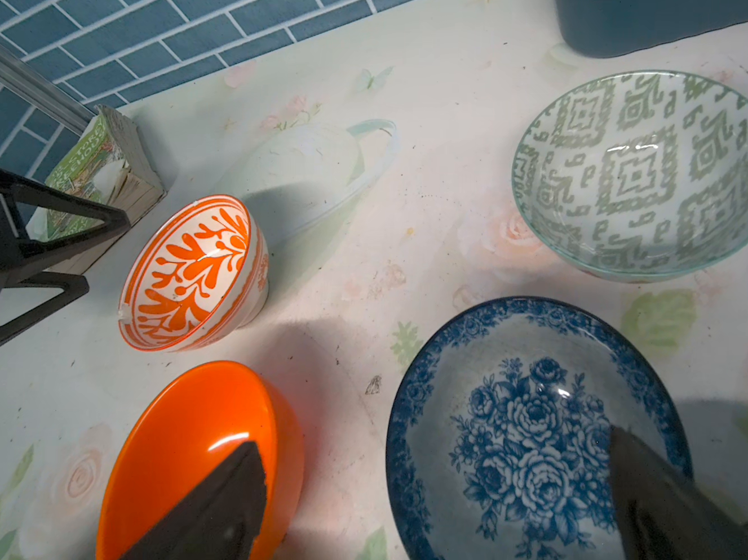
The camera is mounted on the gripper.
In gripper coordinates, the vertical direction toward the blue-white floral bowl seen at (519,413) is down.
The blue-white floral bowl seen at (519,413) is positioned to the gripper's right.
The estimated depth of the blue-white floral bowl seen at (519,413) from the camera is 20.0 centimetres.
